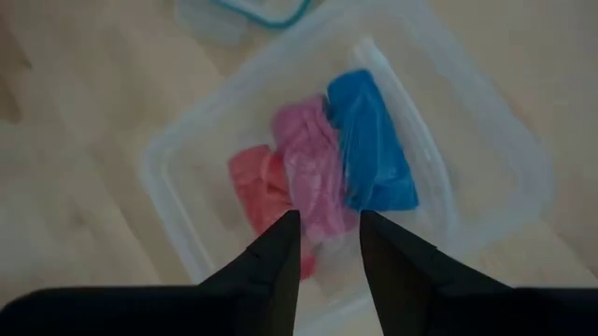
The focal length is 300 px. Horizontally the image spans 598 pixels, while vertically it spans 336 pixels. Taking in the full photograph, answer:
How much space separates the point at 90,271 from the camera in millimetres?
317

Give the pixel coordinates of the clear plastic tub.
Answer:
(486, 160)

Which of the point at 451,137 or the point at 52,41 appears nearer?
the point at 451,137

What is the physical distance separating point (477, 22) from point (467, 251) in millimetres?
184

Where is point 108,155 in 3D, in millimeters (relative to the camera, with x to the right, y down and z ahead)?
(-203, -16, 319)

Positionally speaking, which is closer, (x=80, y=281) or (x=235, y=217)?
(x=235, y=217)

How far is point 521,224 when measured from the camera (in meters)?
0.23

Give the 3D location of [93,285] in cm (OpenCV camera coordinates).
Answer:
(-21.7, 12.1, 31.5)

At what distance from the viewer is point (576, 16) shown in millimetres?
228

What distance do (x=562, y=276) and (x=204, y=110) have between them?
1.073 feet

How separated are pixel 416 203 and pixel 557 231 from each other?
11.1 cm

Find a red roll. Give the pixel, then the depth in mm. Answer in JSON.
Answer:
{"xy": [262, 182], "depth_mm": 233}

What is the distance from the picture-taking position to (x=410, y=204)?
0.21m

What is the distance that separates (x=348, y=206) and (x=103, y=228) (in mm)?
263

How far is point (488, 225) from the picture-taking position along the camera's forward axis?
234mm

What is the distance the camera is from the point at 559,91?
0.749 feet

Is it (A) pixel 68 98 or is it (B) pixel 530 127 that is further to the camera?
(A) pixel 68 98

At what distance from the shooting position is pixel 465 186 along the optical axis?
0.24 m

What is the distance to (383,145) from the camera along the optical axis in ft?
0.70
